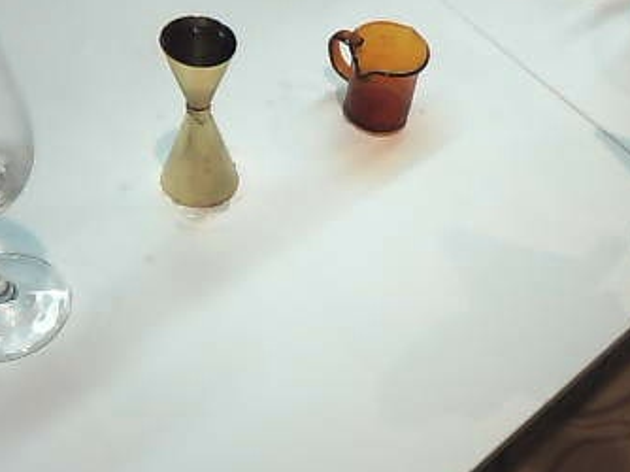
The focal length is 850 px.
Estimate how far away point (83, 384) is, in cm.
49.7
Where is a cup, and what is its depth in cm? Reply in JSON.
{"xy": [389, 53], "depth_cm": 63.3}
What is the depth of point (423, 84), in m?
0.690
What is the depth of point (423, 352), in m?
0.546
